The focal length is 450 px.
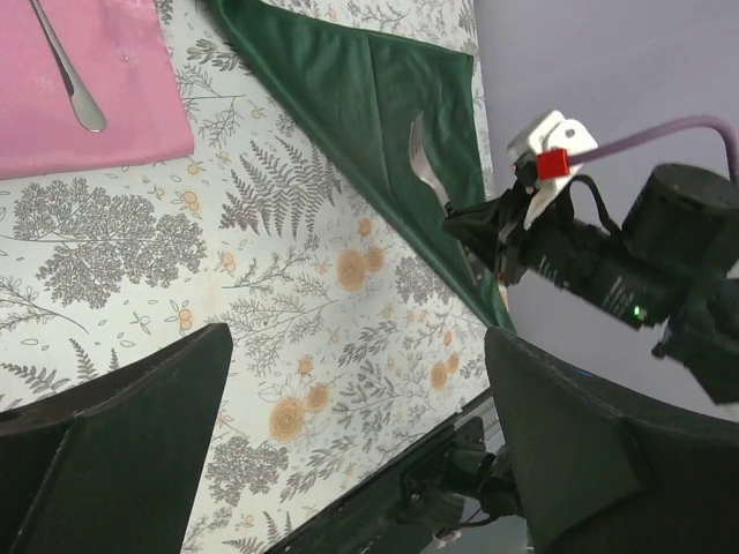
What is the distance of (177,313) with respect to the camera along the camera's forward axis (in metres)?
0.360

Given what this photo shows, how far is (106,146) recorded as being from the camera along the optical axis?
0.320m

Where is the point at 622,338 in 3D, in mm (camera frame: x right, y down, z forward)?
(418, 92, 715)

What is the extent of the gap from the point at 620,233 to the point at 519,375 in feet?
0.912

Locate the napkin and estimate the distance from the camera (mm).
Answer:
(370, 94), 534 mm

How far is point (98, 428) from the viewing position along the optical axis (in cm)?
7.5

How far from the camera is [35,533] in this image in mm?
65

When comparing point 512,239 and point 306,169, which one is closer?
point 512,239

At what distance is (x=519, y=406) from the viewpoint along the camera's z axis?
118 millimetres

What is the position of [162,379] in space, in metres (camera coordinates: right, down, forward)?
(-0.044, 0.022, 0.099)

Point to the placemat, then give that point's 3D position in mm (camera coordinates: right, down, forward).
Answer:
[110, 114], at (-181, -120, 323)

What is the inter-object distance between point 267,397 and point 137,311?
143mm

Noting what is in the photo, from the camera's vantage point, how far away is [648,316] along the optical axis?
336mm

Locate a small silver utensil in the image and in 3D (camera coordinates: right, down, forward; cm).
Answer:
[69,69], at (-19.9, -14.5, 30.6)

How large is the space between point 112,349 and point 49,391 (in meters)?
0.046

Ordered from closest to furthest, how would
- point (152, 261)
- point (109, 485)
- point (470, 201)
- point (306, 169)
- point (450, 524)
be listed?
point (109, 485) → point (152, 261) → point (306, 169) → point (450, 524) → point (470, 201)

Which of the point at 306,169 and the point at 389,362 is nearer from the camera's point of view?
the point at 306,169

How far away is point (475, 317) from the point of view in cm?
70.0

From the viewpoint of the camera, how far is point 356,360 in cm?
50.6
